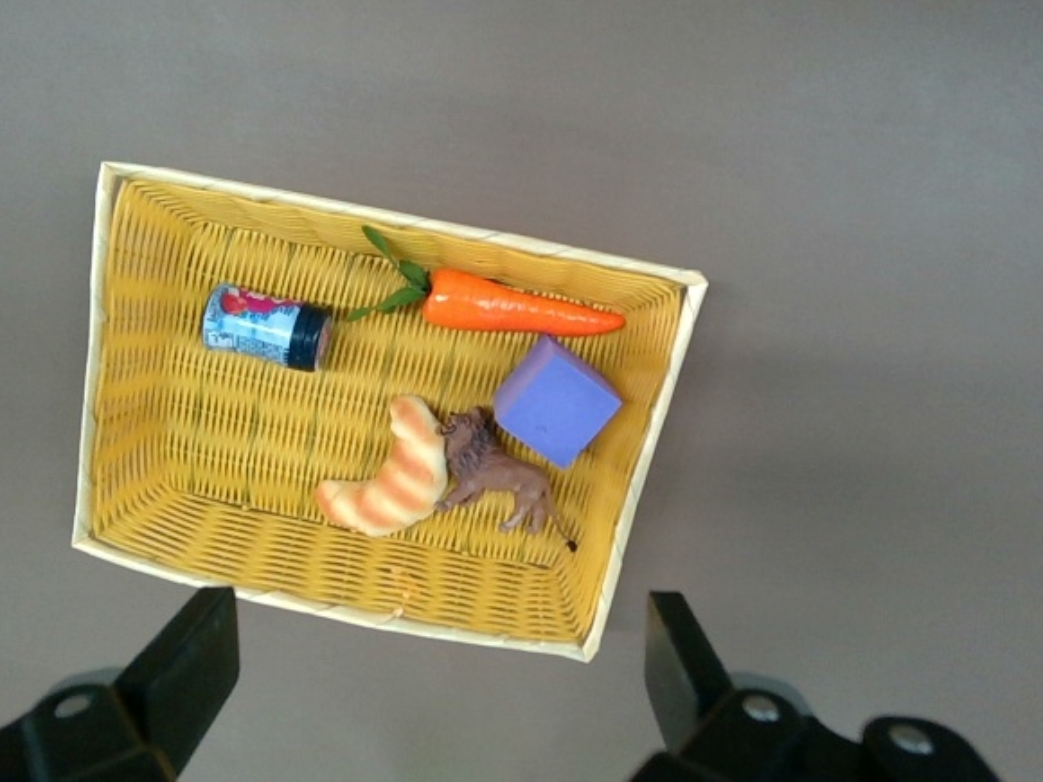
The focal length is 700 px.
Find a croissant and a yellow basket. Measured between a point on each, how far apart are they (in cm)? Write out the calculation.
Croissant: pixel (385, 504), depth ≈ 51.5 cm
Yellow basket: pixel (209, 448), depth ≈ 54.4 cm
Difference across the image ≈ 14.8 cm
Depth difference = 54.4 − 51.5 = 2.9 cm
Total distance = √(difference across the image² + depth difference²) = √(14.8² + 2.9²) = 15.1 cm
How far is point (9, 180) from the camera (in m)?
0.504
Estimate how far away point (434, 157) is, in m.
0.496
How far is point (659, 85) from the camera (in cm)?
48.3
